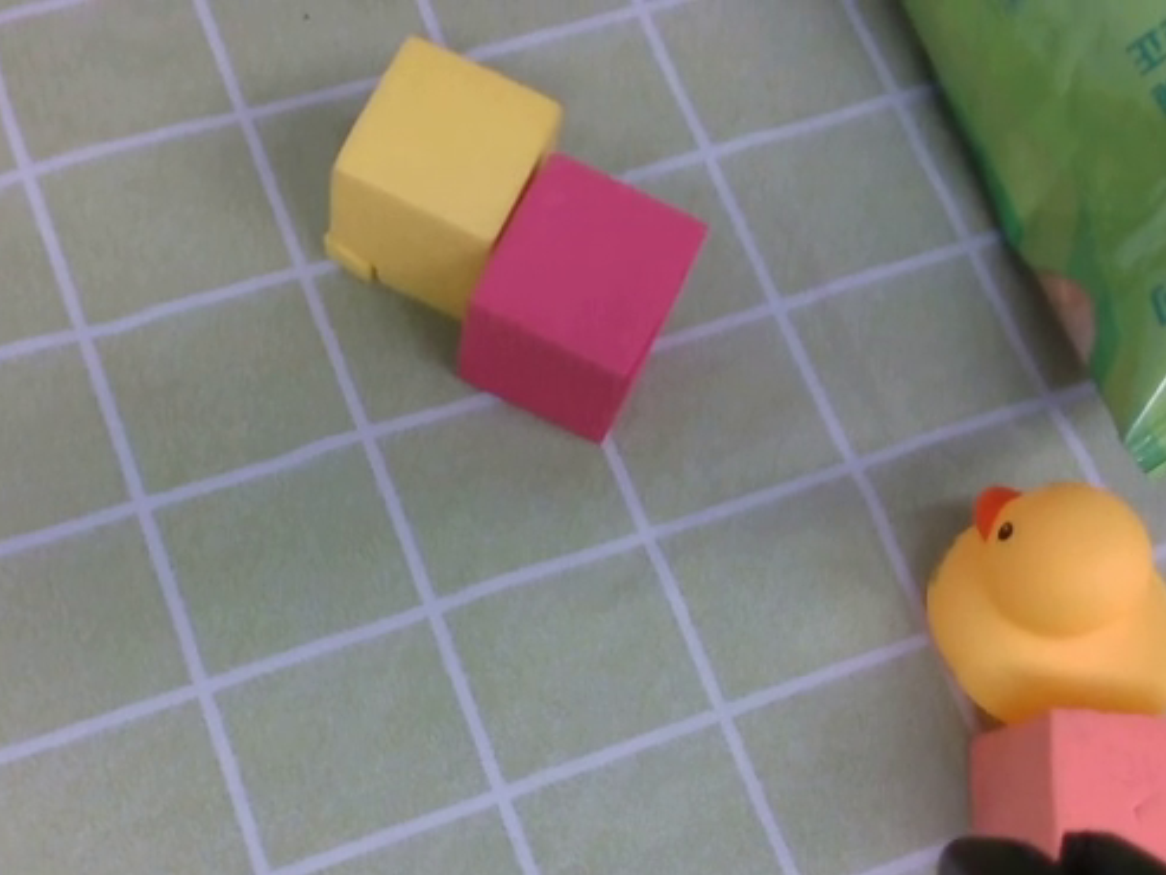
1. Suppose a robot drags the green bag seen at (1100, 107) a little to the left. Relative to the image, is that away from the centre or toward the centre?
toward the centre
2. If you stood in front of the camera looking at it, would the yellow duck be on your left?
yes
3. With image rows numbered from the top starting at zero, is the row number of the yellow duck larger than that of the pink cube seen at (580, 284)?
yes
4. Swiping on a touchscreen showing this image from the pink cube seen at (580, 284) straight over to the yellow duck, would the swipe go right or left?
right
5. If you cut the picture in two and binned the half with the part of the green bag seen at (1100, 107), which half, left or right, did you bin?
right
